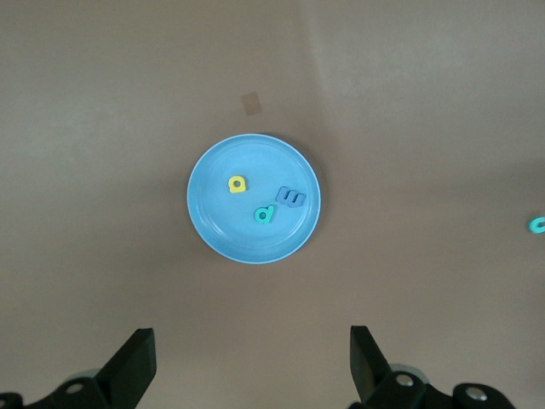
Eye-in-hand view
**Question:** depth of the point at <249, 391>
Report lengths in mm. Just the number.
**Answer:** 610

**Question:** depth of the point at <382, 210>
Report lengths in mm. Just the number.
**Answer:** 503

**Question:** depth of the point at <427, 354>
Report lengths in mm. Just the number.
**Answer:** 566

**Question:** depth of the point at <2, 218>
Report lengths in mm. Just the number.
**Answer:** 543

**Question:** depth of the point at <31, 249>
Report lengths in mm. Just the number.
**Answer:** 555

